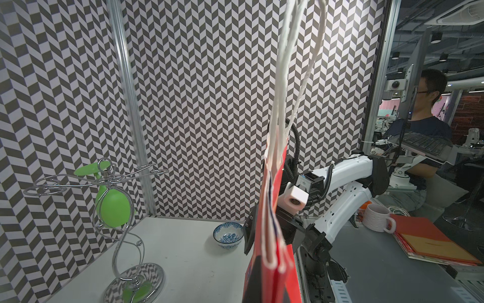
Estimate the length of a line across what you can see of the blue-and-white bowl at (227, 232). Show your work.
True span ≈ 10.9 cm
Opposite edges: (226, 222), (229, 249)
Span in the image = √((229 − 226)² + (249 − 222)²) = 27 px
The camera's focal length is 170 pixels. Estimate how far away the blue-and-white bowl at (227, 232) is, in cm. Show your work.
Depth = focal length × true span / span in the image = 170 × 10.9 / 27 = 68.6 cm
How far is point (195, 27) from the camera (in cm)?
65.0
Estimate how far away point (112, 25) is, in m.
0.629
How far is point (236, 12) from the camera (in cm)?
63.1
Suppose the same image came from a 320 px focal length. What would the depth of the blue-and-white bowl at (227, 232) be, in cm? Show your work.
Depth = focal length × true span / span in the image = 320 × 10.9 / 27 = 129.2 cm
